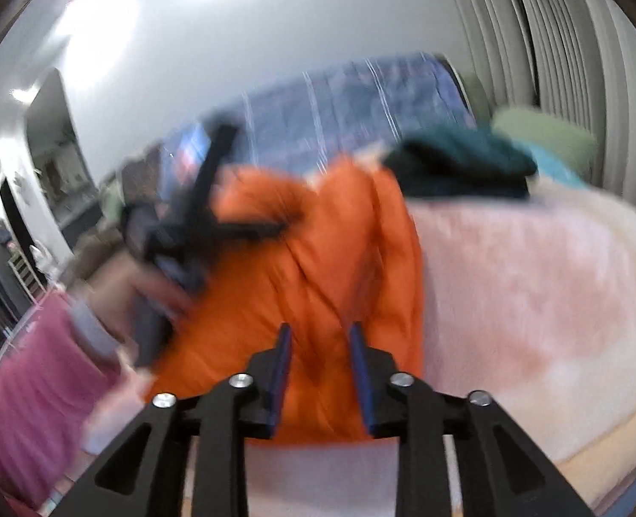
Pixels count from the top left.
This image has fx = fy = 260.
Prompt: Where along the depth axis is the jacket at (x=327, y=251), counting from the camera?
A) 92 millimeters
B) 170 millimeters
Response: B

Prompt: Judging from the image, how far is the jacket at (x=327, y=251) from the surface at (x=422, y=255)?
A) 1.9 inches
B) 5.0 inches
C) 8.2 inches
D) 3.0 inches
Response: B

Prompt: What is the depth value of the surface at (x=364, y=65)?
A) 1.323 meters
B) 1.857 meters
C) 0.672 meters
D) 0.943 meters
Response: D

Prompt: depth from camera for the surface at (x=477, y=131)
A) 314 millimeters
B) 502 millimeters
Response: A

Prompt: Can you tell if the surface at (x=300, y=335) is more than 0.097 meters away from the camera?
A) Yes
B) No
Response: A

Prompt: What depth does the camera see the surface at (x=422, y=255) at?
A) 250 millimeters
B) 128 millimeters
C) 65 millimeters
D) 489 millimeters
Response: A

